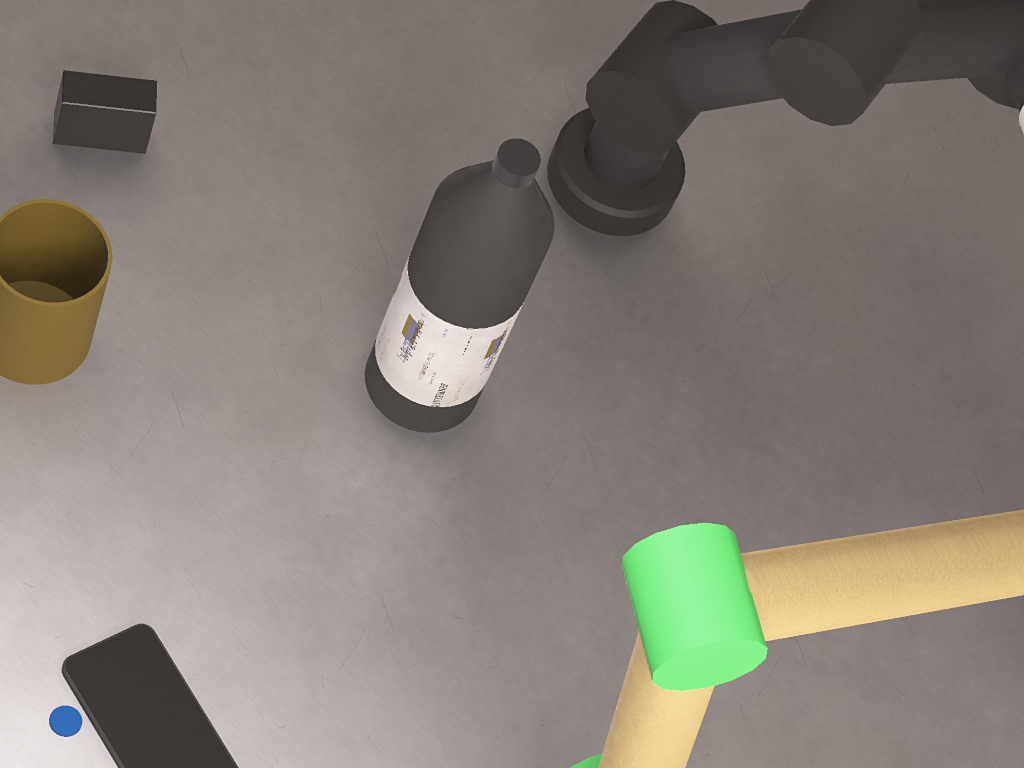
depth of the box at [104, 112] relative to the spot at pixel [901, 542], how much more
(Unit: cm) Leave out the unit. 54
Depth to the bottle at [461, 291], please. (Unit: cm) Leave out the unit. 245
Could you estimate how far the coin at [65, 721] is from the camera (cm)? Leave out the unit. 243
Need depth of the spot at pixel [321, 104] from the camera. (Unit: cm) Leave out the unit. 274
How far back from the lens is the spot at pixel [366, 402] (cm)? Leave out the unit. 262
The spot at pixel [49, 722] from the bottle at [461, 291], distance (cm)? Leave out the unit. 41
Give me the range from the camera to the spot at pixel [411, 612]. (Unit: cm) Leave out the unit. 254
